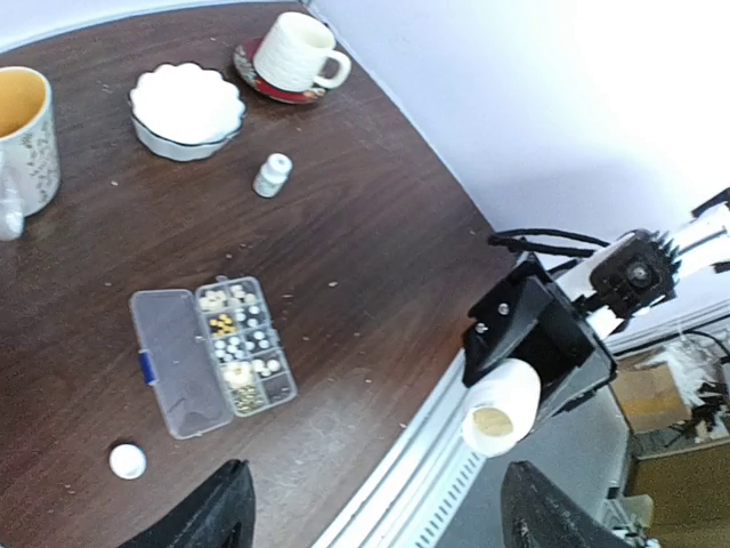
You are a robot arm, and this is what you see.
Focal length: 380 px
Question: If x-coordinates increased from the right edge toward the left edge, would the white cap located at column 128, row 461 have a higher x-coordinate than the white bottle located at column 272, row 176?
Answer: yes

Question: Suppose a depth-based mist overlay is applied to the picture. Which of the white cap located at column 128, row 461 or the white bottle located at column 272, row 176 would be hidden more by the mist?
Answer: the white bottle

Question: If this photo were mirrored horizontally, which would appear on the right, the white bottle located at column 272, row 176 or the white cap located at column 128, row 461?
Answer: the white cap

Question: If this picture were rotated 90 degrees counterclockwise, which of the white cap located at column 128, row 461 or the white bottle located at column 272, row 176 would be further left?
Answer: the white bottle

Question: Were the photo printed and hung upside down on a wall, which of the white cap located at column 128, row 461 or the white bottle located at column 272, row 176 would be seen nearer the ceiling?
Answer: the white cap

